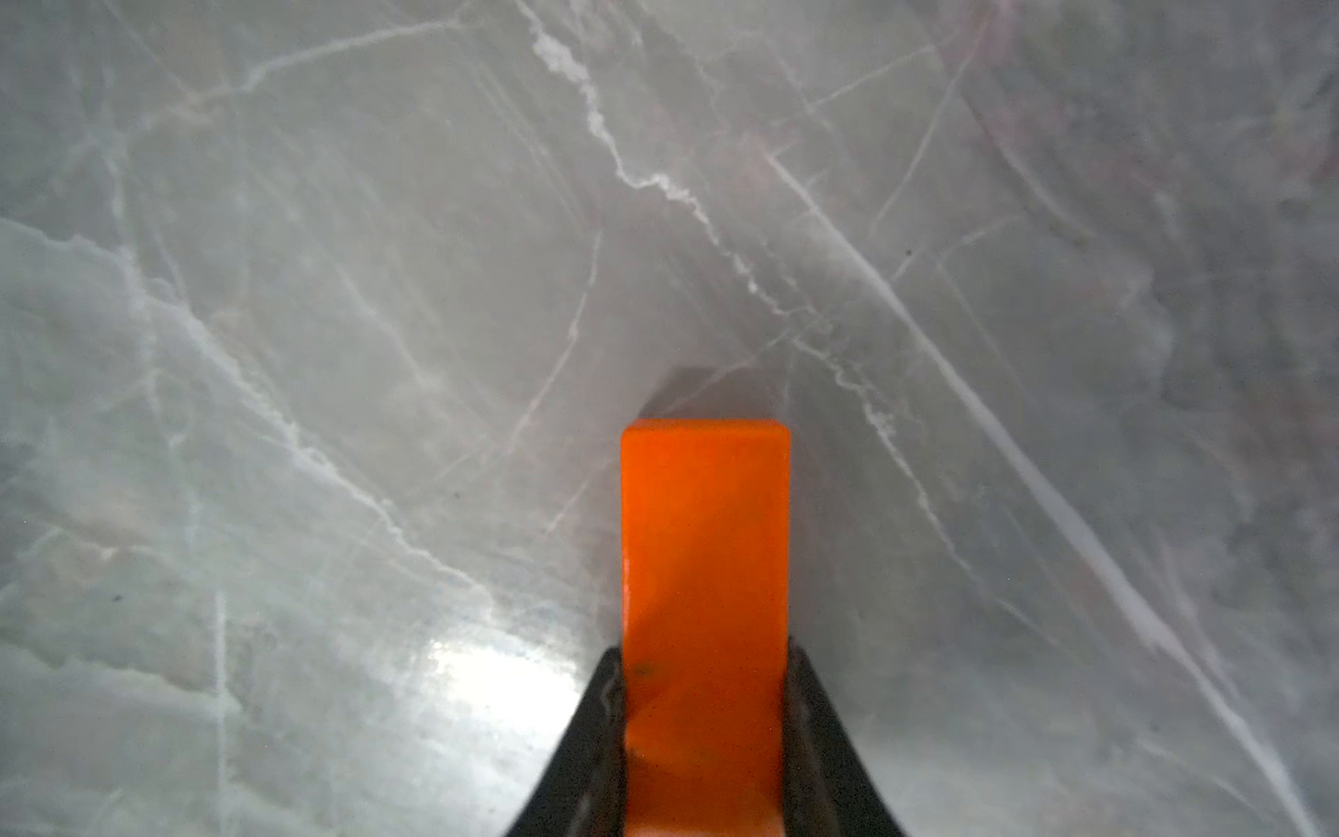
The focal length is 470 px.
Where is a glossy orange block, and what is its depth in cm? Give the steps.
Location: (704, 472)
Opposite edges: (623, 628), (787, 628)
Span in the image = 787 - 623 = 164 px
Physical span ~ 2.7 cm
Distance from the camera = focal length * physical span / span in the image = 470 * 2.7 / 164 = 7.7 cm
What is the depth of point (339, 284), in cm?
9.2
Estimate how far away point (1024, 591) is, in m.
0.097
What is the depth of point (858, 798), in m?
0.061
